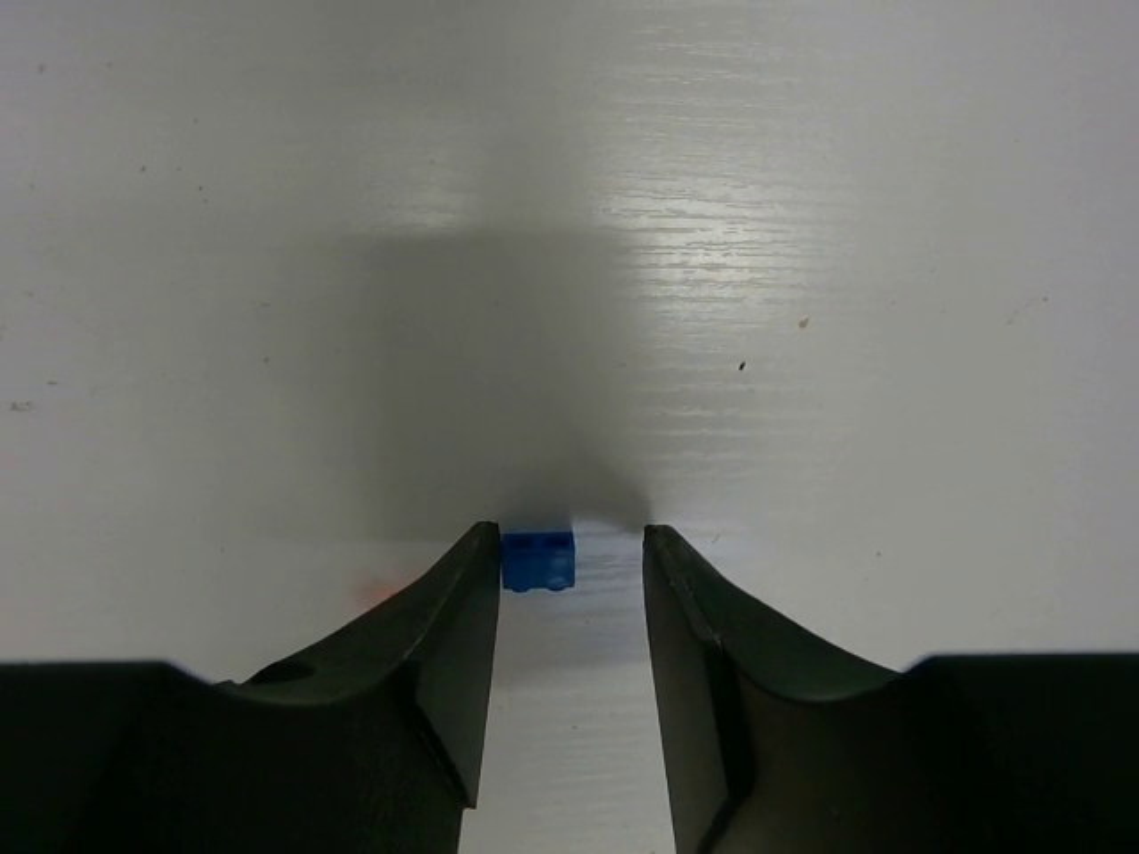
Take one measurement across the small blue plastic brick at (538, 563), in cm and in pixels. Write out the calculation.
True size ≈ 1.2 cm
Opposite edges: (538, 532), (538, 588)
Size in the image = 588 − 532 = 56 px
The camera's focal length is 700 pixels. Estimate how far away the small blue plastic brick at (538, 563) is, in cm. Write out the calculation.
Depth = focal length × true size ÷ size in the image = 700 × 1.2 ÷ 56 = 15.0 cm
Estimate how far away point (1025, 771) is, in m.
0.031
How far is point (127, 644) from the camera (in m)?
0.154
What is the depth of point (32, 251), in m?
0.124
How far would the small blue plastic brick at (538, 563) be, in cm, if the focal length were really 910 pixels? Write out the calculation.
Depth = focal length × true size ÷ size in the image = 910 × 1.2 ÷ 56 = 19.5 cm
